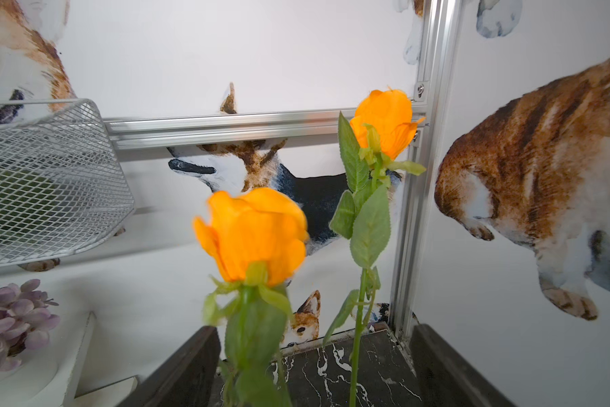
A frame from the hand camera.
What's the z-distance of the orange tulip seen at (x=383, y=111) from the camera?
(A) 52.7 centimetres
(B) 31.7 centimetres
(C) 19.0 centimetres
(D) 11.4 centimetres
Answer:
(C)
to point at the orange tulip seen at (x=383, y=111) how must the gripper move in left right and up down
(A) left: 5.5 centimetres and down: 6.9 centimetres
(B) right: 5.5 centimetres and down: 6.9 centimetres
(C) left: 5.5 centimetres and up: 6.9 centimetres
(D) right: 5.5 centimetres and up: 6.9 centimetres
Answer:
(D)
